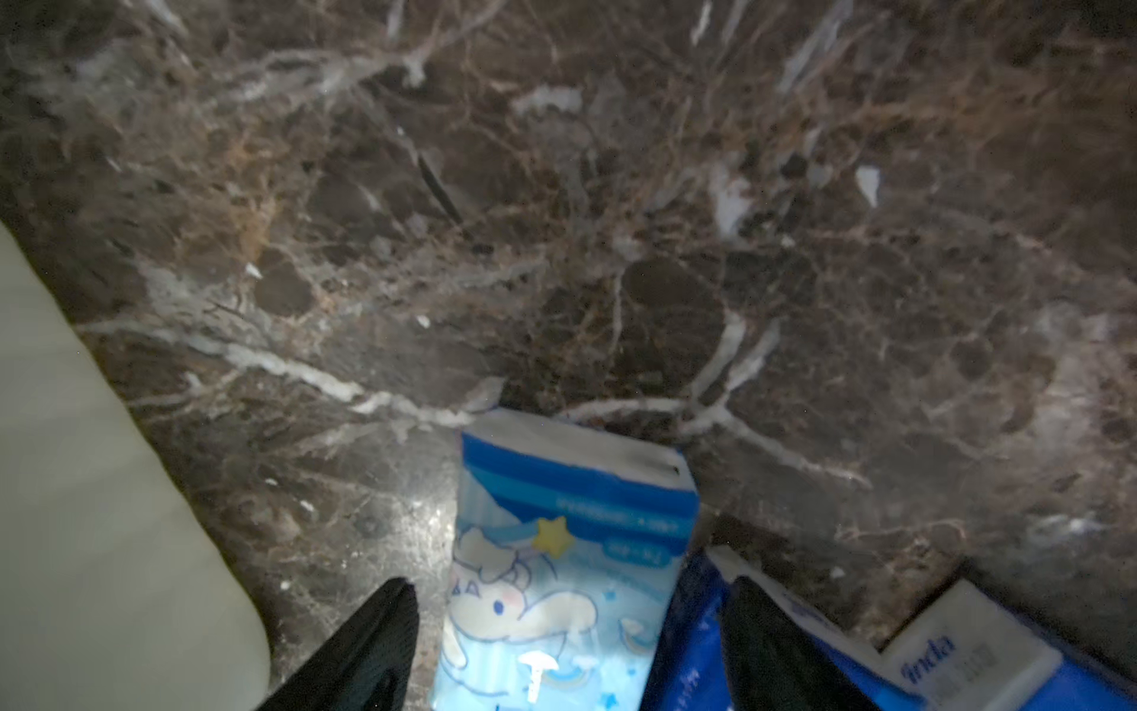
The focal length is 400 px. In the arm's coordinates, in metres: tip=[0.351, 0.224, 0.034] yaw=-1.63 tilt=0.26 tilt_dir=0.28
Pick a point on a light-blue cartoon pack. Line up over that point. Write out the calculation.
Light-blue cartoon pack: pixel (565, 553)
Where the gripper would land: (565, 593)
Error right in the picture ≈ 0.000 m
Error up in the picture ≈ 0.013 m
Picture right, in the arm's axes = (cos(yaw), sin(yaw)) = (cos(-1.63), sin(-1.63)) = (-0.059, -0.998)
Picture up, in the arm's axes = (-sin(yaw), cos(yaw)) = (0.998, -0.059)
Move = error right × picture right + error up × picture up = 0.000 × (-0.059, -0.998) + 0.013 × (0.998, -0.059) = (0.013, -0.001) m
Target = tip + move = (0.351, 0.224) + (0.013, -0.001) = (0.364, 0.223) m
Distance to move = √(0.013² + (-0.001)²) = 0.013 m
Lined up to begin with (within 0.02 m)? 0.013 < 0.02, so yes
